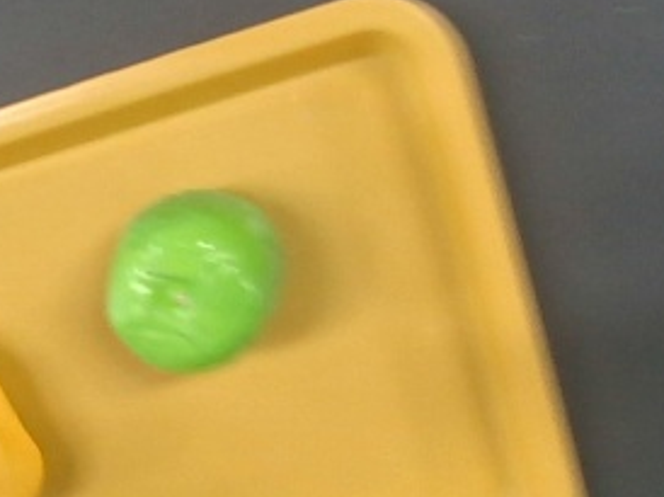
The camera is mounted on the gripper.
Q: What's the depth to the apple @ column 195, row 282?
A: 34.3 cm
Q: Can you tell how far the tray @ column 381, row 393 is from the camera?
A: 42.5 cm
Q: Can you tell how far the point at column 277, row 20 is from the camera?
A: 37.5 cm
Q: How far is it from the point at column 112, row 425 over to the tray @ column 381, row 393?
A: 12.3 cm
Q: Camera-to-point at column 461, row 418 range?
A: 42.9 cm
Q: Can you tell how far the point at column 294, row 243 is from the camera?
A: 41.3 cm
